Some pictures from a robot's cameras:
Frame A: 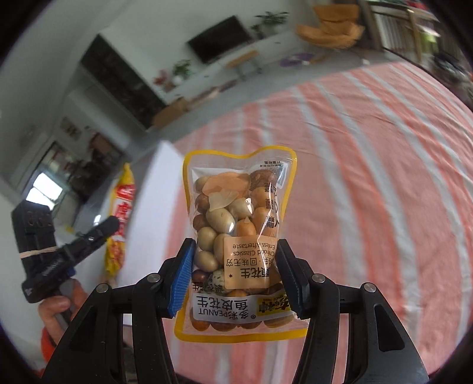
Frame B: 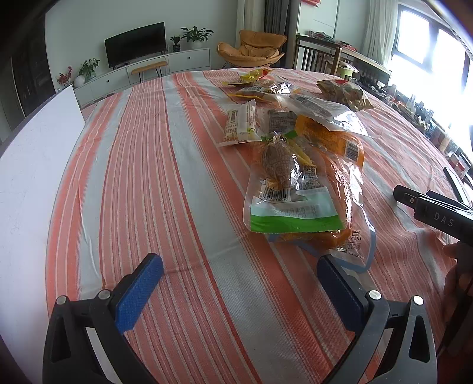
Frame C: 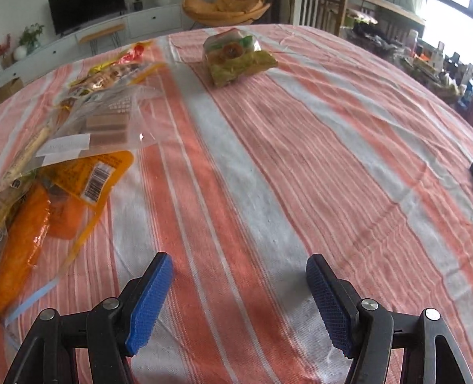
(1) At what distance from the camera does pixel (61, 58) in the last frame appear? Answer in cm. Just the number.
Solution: 173.6
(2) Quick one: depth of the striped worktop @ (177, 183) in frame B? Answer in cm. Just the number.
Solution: 15.7
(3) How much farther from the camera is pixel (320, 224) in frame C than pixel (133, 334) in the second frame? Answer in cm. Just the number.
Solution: 6.0
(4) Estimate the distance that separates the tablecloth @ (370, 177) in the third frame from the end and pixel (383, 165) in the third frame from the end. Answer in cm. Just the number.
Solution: 3.9
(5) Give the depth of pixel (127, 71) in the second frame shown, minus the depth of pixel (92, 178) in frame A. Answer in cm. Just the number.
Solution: -195.8
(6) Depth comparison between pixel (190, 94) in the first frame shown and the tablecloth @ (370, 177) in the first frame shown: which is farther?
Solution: pixel (190, 94) in the first frame shown
